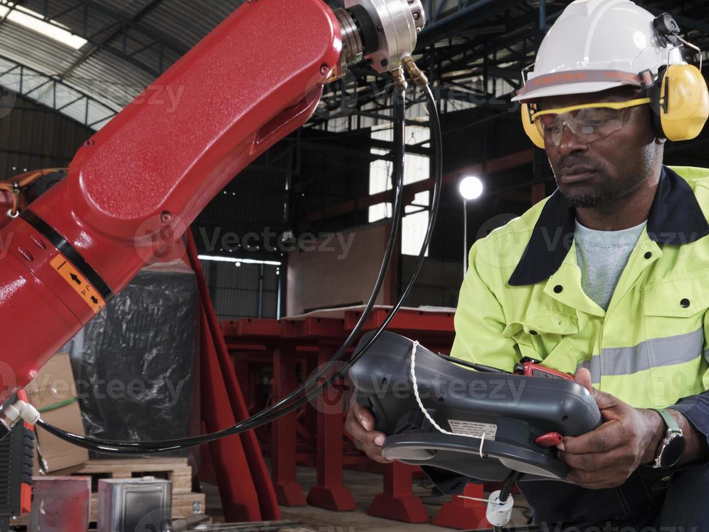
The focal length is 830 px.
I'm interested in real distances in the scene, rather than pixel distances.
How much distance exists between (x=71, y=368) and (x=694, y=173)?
4201mm

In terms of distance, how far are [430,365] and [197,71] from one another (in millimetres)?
577

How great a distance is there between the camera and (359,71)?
12.9 meters

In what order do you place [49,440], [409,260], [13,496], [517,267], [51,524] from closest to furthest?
1. [517,267]
2. [13,496]
3. [51,524]
4. [49,440]
5. [409,260]

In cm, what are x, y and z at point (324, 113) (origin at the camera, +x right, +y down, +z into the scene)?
(-54, -271, 1482)

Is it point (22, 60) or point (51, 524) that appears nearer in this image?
point (51, 524)

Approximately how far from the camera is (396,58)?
1329 mm

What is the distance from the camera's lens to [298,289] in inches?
861

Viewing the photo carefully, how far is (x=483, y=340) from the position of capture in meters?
1.91

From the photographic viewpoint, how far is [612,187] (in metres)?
1.78

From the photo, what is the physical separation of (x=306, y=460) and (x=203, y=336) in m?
5.03

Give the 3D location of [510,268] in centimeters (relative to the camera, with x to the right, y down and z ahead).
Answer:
(37, 1, 195)

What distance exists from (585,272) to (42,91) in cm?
2071

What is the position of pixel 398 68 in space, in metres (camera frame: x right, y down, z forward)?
(0.07, -0.32, 1.37)

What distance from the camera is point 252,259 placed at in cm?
2230

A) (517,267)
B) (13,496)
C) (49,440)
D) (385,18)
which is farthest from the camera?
(49,440)

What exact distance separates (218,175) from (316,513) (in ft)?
18.8

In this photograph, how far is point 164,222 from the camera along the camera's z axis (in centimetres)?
118

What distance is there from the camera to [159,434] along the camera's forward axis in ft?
17.6

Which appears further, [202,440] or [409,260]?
[409,260]

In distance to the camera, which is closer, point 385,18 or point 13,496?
point 385,18

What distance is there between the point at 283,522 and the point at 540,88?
4.15 metres

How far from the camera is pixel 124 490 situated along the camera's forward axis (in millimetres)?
4230
